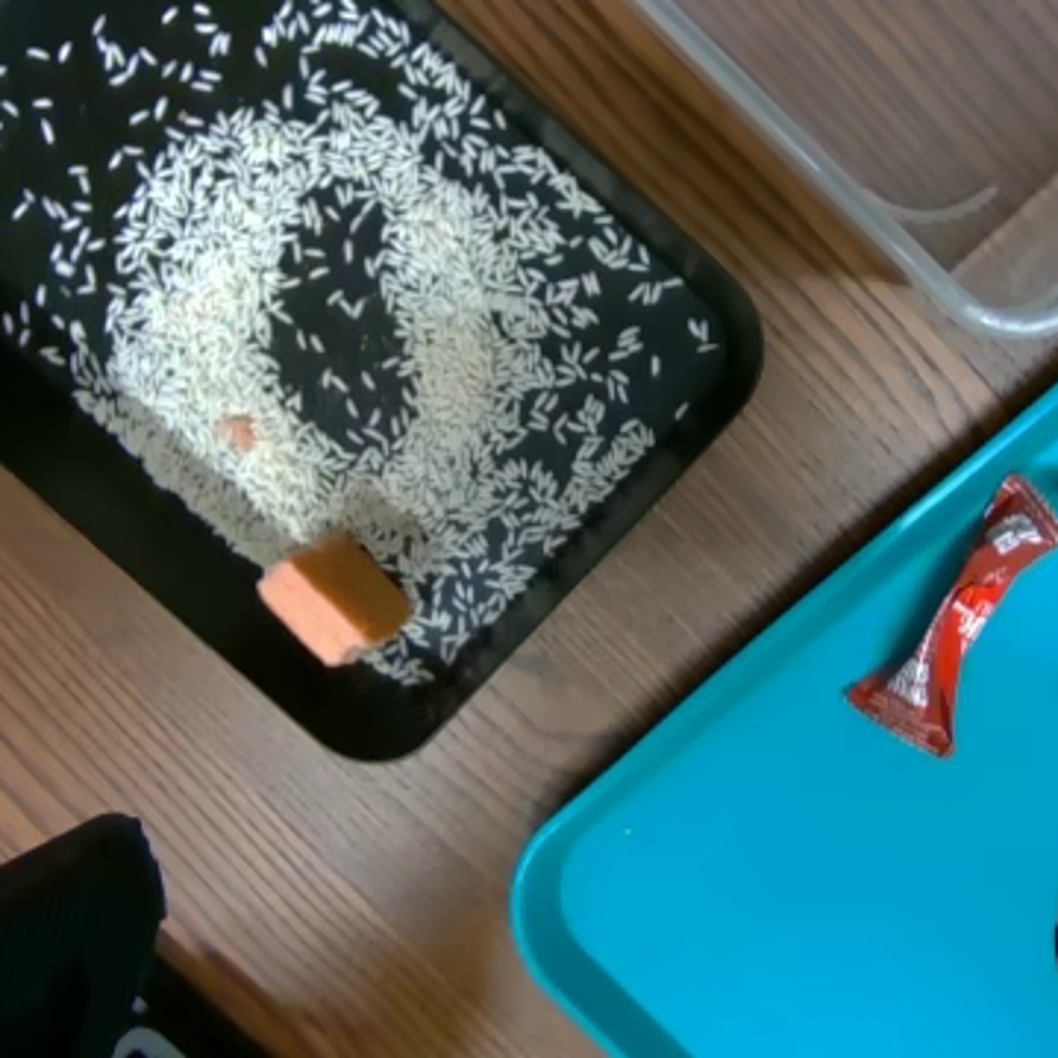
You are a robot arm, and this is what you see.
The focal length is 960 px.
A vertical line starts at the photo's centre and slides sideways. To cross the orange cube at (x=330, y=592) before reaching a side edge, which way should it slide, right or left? Left
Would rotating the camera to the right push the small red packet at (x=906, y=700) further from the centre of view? No
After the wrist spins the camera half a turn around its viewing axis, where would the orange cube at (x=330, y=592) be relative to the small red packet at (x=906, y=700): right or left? Right
